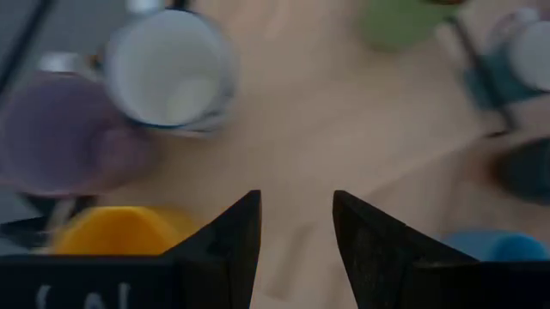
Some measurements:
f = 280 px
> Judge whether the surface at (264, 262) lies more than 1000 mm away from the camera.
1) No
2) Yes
1
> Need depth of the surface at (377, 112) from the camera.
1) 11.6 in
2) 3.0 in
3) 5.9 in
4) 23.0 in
1
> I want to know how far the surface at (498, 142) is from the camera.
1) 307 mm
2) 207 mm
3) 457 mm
3
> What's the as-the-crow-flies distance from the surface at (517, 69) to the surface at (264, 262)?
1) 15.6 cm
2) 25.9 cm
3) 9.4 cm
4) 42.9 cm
4
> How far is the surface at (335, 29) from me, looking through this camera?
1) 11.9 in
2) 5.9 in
1
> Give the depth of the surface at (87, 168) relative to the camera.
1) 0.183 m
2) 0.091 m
1
